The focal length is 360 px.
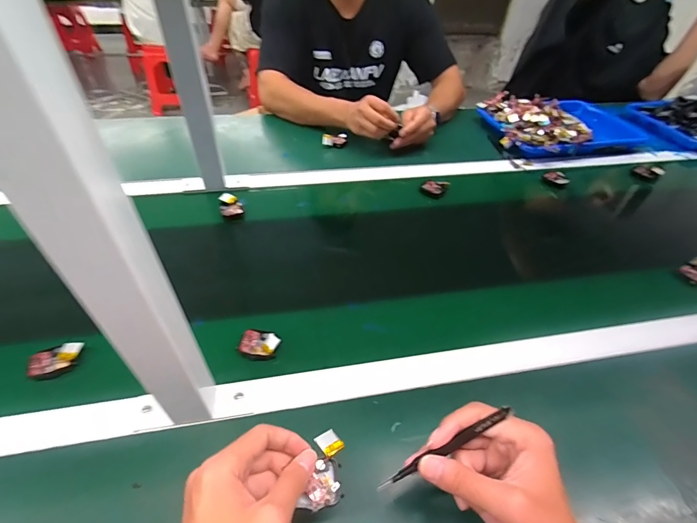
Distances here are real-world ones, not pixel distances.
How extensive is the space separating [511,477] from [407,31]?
104.2cm

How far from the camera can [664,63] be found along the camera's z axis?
1063 mm

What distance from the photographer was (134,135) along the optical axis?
0.811 m

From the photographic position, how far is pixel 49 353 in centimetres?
41.4

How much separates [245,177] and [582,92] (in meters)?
1.150

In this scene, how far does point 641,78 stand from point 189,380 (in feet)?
4.728

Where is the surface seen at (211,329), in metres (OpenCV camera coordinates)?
(-0.166, 0.083, 0.436)

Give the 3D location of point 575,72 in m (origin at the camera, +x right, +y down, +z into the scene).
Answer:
(0.712, -0.589, 1.181)

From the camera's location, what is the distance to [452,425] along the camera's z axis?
0.897 feet

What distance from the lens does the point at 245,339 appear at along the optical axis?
1.456 ft

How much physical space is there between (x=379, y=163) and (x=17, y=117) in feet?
2.353

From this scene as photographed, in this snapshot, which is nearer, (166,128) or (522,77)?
(166,128)

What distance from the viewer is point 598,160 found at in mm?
836

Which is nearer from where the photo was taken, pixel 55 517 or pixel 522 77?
pixel 55 517

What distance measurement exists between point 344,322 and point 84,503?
1.730ft

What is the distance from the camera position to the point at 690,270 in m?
0.571

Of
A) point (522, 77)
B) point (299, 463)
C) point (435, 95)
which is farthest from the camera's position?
point (522, 77)

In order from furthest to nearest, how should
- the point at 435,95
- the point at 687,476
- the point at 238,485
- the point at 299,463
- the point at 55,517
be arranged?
1. the point at 435,95
2. the point at 55,517
3. the point at 687,476
4. the point at 299,463
5. the point at 238,485

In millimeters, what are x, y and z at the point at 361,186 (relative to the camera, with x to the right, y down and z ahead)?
(31, -192, 961)

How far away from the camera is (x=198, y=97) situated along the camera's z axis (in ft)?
1.871

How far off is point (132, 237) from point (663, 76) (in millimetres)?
1424

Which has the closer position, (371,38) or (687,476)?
(687,476)

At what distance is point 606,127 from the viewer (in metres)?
0.958
